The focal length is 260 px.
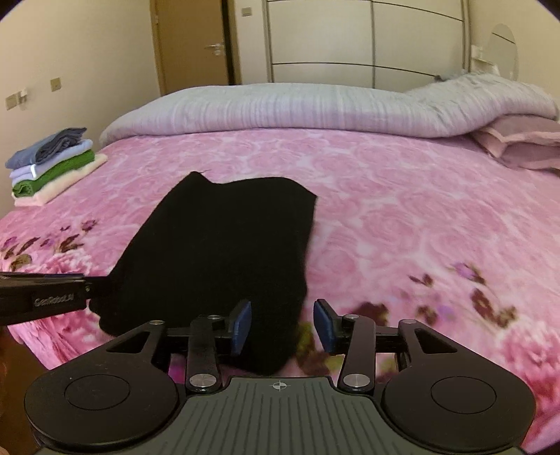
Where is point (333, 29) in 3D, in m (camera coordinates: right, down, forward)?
(0.415, -1.697, 1.544)

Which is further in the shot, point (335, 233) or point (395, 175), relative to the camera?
point (395, 175)

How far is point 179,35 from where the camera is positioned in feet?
5.448

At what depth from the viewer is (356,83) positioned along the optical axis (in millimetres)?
1809

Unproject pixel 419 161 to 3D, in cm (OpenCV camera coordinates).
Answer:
(34.8, -20.3, 56.9)

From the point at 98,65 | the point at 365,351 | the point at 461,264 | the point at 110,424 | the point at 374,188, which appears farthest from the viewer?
the point at 98,65

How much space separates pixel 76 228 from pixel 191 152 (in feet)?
1.336

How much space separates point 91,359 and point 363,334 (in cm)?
8.6

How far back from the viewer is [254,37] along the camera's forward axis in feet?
5.527

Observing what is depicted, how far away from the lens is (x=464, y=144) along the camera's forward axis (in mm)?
703

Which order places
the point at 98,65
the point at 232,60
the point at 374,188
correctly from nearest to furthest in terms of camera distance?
the point at 374,188 < the point at 98,65 < the point at 232,60

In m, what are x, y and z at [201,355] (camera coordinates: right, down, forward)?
(-0.023, 0.033, 0.068)

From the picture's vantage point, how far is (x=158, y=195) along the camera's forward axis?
47.0cm

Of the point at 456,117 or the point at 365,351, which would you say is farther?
the point at 456,117

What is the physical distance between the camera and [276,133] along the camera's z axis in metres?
0.764

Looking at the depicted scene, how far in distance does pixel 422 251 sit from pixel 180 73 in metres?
2.506

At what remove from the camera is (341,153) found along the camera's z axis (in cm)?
61.7

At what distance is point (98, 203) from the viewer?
1.526 ft

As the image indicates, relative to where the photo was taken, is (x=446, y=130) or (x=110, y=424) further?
(x=446, y=130)

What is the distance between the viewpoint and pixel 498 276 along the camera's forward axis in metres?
0.243

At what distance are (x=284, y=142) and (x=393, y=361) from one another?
632 mm

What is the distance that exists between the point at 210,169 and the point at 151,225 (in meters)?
0.339
